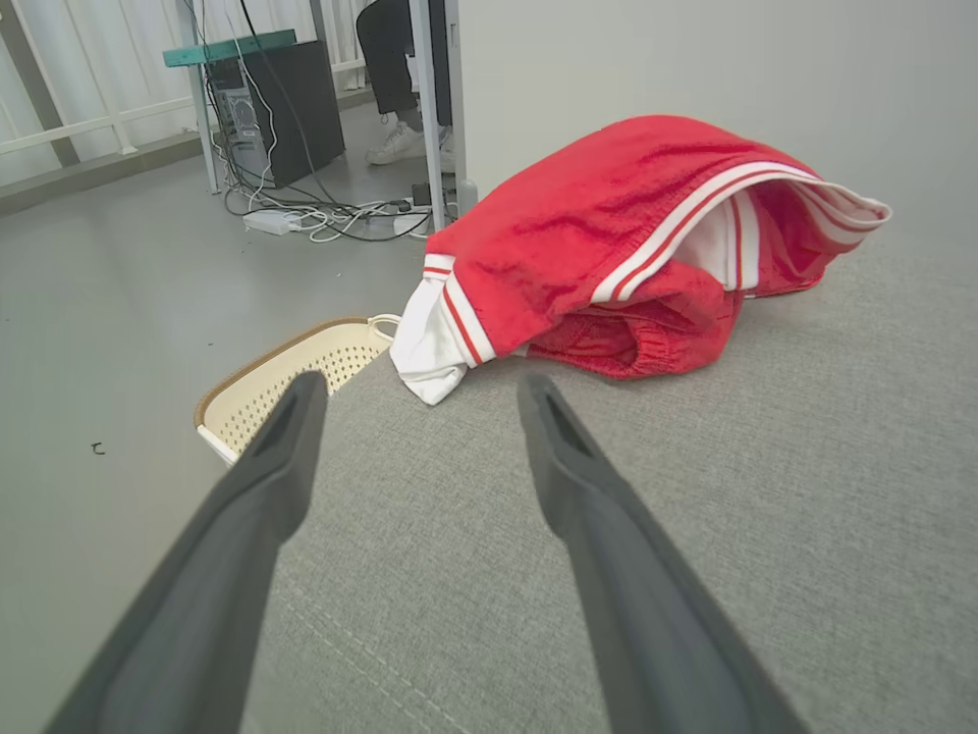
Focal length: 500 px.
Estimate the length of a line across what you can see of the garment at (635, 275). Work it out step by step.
Physical size ≈ 14.3 cm
Endpoints: (567, 147), (686, 370)
Apparent size = √((686 − 567)² + (370 − 147)²) = 253 px
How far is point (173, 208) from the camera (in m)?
1.651
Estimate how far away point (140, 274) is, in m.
1.269
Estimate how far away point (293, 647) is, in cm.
18.4
